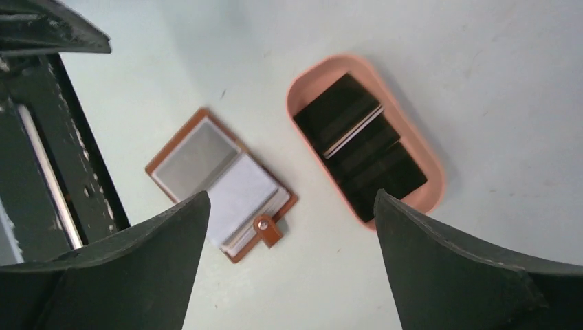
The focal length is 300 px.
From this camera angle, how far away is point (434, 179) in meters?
0.32

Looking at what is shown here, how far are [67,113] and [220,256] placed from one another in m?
0.26

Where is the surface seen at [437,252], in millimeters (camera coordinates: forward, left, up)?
(83, -40, -25)

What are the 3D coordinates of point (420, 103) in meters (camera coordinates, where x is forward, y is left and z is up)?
(0.337, -0.144, 0.070)

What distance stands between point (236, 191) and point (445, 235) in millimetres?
257

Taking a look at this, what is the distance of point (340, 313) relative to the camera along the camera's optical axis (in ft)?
1.07

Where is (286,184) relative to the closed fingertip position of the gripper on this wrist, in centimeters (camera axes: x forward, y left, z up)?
(19.1, 0.7, -0.5)

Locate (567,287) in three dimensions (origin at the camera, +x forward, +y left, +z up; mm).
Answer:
(45, -42, -19)

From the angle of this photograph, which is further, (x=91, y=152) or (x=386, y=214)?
(x=91, y=152)

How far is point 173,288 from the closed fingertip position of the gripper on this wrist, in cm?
6.7

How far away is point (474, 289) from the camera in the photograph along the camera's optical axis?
0.07 meters

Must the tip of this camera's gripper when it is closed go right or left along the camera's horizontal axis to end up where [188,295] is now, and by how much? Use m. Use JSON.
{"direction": "left", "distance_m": 0.041}

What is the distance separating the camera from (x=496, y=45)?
1.106 feet

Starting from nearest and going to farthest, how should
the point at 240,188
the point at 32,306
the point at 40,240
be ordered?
the point at 32,306 < the point at 240,188 < the point at 40,240

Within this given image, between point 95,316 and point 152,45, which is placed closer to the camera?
point 95,316

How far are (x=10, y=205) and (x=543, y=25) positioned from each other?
0.66 meters

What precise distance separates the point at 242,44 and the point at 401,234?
318mm

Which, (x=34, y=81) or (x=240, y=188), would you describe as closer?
(x=240, y=188)

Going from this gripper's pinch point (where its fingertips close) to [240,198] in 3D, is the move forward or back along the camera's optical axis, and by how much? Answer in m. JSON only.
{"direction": "forward", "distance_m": 0.173}

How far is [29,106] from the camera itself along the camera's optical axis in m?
0.37

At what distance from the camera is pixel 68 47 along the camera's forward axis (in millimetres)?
197

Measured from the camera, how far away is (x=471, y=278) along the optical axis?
6.7 centimetres

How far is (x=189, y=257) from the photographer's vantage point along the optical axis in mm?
116

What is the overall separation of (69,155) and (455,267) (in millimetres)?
428

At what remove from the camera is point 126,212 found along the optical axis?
35.1cm

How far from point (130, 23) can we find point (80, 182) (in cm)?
20.6

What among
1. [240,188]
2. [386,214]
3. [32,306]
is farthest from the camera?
[240,188]
